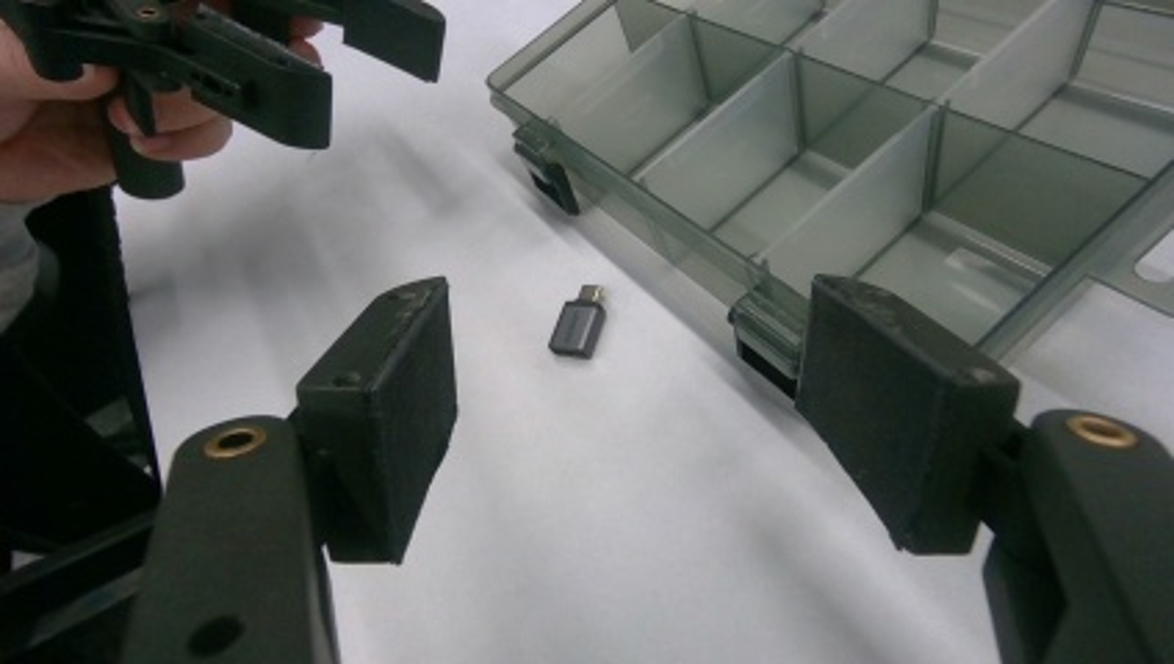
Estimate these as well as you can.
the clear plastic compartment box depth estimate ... 15.3 centimeters
